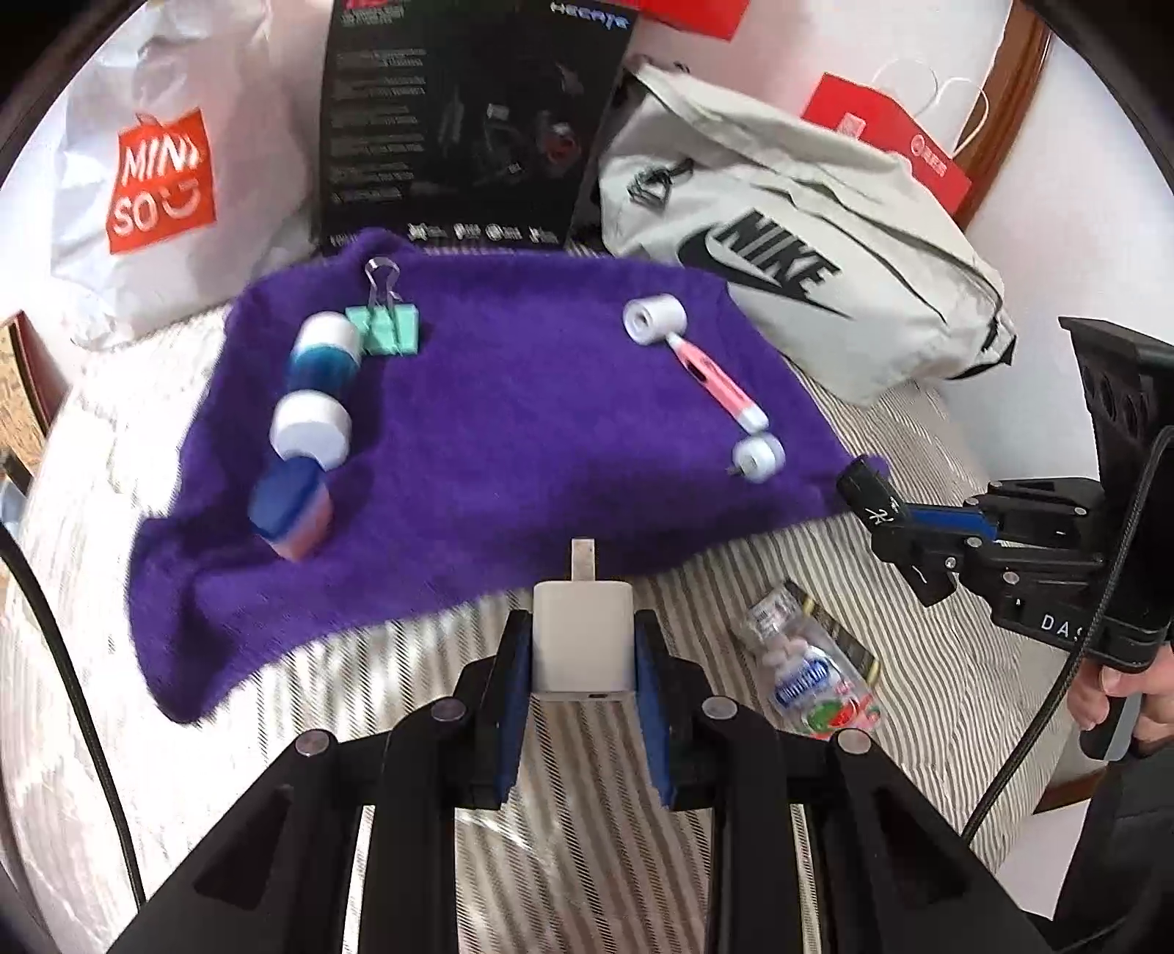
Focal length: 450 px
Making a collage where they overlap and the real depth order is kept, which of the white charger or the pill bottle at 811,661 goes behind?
The pill bottle

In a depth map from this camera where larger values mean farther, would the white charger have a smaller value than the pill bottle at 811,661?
Yes

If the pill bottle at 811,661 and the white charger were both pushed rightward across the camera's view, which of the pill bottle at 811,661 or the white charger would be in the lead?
The pill bottle

